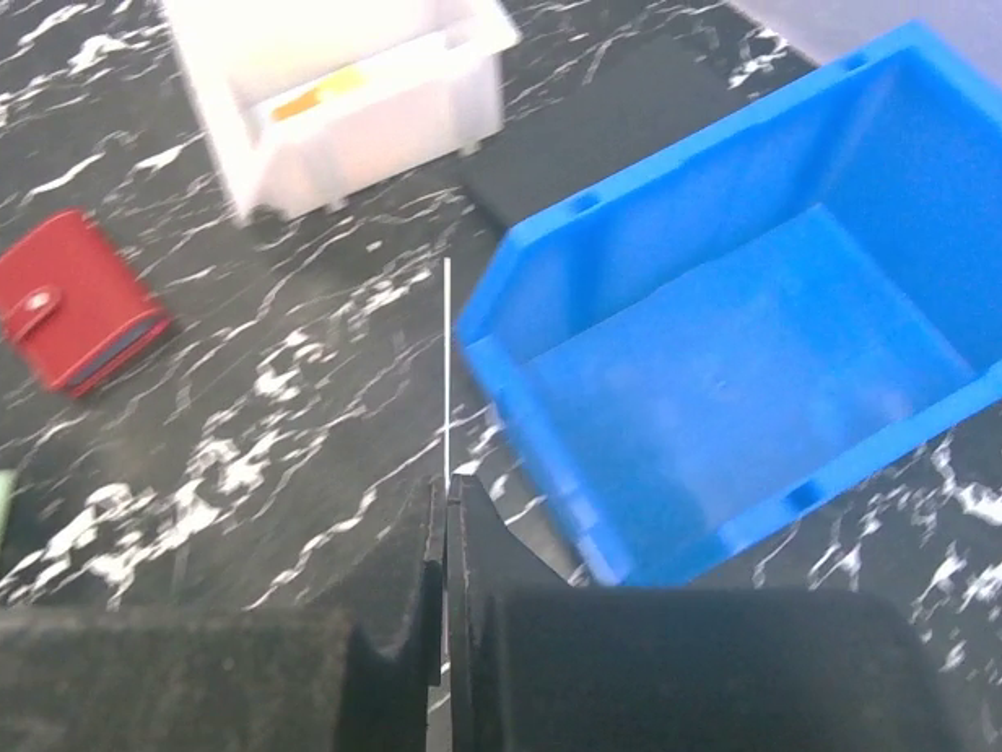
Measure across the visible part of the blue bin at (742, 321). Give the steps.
Actual size ≈ 15.1 cm
Edge pixels: (709, 127), (900, 456)
Apparent size = √((900 - 709)² + (456 - 127)²) = 380 px
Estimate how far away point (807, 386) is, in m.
0.362
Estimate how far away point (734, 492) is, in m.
0.347
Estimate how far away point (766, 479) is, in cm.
34.7
